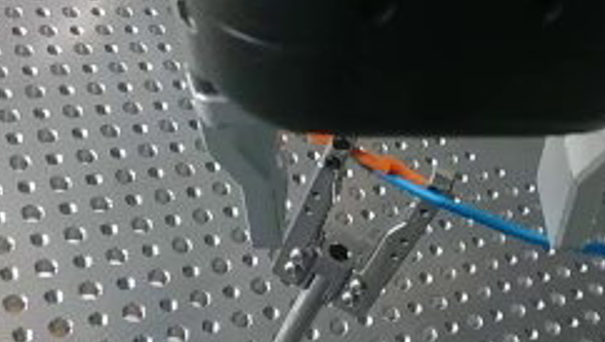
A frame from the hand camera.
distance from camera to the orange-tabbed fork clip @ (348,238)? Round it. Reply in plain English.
The camera is separated from the orange-tabbed fork clip @ (348,238) by 9 inches.
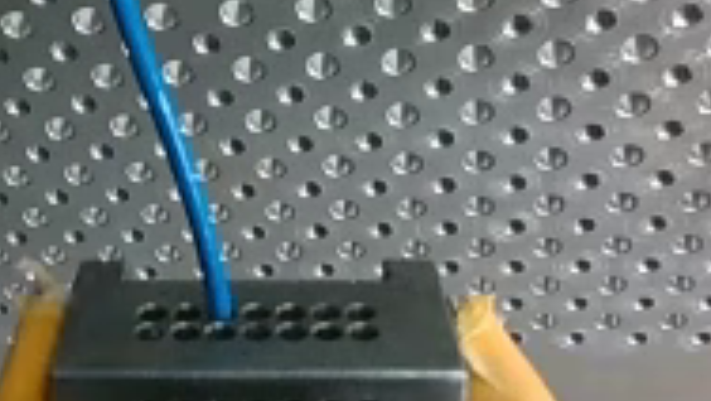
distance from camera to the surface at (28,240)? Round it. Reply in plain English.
The camera is separated from the surface at (28,240) by 14 inches.
